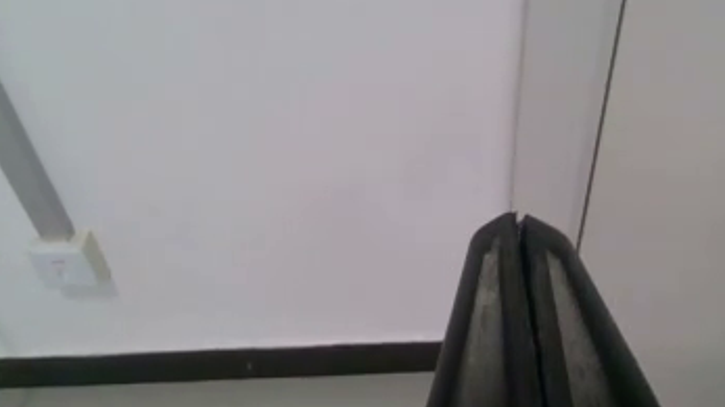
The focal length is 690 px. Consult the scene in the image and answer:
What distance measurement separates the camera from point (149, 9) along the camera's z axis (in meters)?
0.78

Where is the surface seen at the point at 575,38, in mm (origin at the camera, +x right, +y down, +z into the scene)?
(164, -128, 520)

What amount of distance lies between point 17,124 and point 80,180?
0.305 ft

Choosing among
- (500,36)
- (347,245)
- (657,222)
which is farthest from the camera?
(347,245)

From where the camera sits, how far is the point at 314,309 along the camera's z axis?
3.428 feet

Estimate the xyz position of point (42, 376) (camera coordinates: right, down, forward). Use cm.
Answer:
(-50.2, 27.7, 112.5)

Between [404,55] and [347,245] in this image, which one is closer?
[404,55]

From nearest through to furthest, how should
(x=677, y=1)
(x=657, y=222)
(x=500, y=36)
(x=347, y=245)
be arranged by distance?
(x=677, y=1) < (x=657, y=222) < (x=500, y=36) < (x=347, y=245)

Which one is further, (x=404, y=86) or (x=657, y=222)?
(x=404, y=86)

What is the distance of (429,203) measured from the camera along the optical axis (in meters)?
0.91

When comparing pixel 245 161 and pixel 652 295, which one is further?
pixel 245 161

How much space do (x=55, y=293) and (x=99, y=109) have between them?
327mm

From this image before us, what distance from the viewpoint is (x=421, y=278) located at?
1.00 m

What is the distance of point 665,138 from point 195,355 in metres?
0.82

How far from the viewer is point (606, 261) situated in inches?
22.68

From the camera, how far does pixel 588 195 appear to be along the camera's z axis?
0.53 m

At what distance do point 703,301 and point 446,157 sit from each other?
372 mm

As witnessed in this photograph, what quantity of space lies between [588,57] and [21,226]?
775mm

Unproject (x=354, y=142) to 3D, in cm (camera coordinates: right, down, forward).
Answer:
(-1.0, -7.4, 86.2)

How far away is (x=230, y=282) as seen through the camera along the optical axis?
1.01 metres

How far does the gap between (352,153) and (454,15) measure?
215 mm

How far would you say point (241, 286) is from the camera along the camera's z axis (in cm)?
101.5

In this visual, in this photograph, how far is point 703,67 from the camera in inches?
18.13
